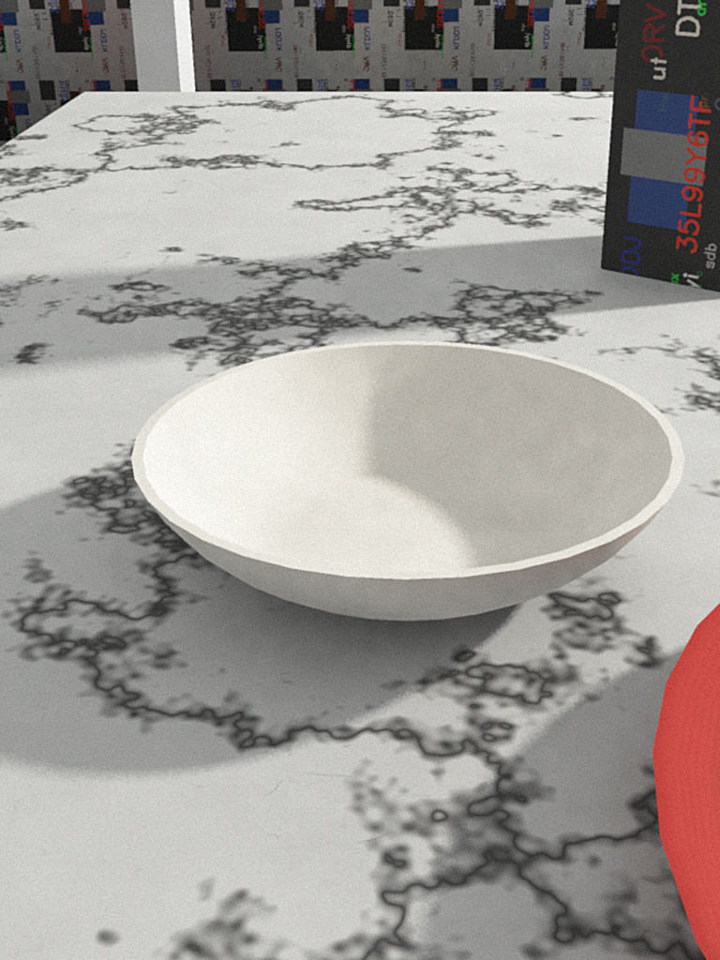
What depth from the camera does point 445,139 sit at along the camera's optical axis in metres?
0.826

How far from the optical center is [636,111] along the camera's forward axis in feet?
1.768

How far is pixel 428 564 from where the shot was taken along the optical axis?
340 millimetres

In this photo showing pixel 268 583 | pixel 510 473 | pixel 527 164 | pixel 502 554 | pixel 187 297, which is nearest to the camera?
pixel 268 583

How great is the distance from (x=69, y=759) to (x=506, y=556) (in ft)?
0.421

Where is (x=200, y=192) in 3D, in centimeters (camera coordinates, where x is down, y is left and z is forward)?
(-16.0, 8.9, 71.2)

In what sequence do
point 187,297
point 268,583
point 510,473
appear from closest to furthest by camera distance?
point 268,583 → point 510,473 → point 187,297

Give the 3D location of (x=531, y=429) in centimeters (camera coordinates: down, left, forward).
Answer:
(-1.5, -5.2, 38.5)

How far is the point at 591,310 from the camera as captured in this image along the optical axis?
528 millimetres

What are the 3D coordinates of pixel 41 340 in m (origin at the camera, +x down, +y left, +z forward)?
(-0.055, 0.126, 0.507)

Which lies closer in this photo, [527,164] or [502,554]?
[502,554]

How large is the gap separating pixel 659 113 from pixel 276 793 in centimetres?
37.3

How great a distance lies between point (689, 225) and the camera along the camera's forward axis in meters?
0.543

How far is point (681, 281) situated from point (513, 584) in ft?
1.017

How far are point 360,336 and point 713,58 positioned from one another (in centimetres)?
18.0

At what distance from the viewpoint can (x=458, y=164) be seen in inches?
30.03

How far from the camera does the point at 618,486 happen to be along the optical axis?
13.74 inches

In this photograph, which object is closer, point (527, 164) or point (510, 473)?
point (510, 473)

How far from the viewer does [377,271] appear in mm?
580

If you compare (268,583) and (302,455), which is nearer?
(268,583)

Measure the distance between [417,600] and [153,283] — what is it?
324 mm

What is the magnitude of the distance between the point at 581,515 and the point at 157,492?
116 millimetres

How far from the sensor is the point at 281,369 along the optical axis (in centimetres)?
39.3
